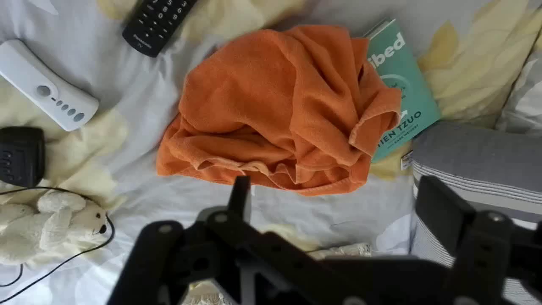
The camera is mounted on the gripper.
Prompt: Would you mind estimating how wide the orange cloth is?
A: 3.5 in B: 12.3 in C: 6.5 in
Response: B

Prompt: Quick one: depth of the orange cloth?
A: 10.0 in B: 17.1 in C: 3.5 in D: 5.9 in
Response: B

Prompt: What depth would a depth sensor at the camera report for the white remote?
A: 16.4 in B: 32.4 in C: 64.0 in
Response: A

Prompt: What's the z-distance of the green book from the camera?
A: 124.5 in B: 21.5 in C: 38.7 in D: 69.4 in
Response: B

